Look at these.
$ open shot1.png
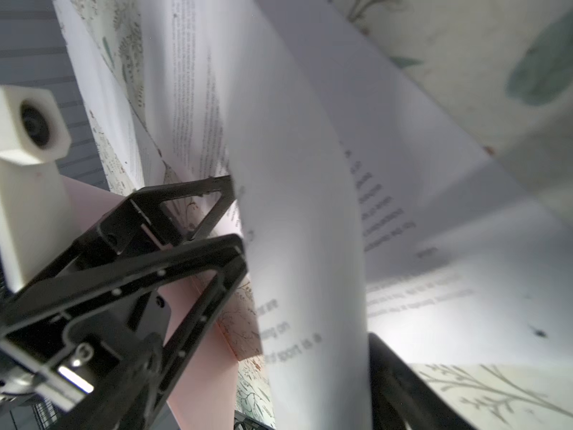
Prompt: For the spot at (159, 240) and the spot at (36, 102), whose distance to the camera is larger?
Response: the spot at (159, 240)

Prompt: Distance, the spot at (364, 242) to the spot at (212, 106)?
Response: 132 mm

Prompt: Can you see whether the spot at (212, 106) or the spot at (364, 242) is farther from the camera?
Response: the spot at (212, 106)

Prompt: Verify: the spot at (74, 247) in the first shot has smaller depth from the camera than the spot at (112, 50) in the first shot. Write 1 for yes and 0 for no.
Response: 1

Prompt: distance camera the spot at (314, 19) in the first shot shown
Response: 97 mm

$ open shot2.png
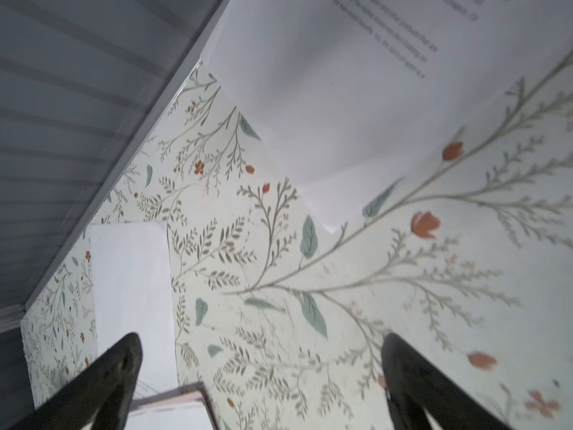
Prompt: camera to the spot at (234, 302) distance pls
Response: 230 mm

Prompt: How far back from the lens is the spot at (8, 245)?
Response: 389 mm

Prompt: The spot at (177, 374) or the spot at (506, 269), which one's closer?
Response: the spot at (506, 269)

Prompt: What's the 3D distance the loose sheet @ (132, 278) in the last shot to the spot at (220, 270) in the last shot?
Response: 169 mm

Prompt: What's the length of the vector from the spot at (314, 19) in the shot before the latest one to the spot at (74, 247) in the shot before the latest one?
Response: 166 mm

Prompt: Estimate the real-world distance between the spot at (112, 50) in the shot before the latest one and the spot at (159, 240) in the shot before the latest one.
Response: 224 mm

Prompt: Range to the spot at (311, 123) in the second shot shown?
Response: 185 mm

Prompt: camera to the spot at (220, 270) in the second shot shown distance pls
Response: 237 mm

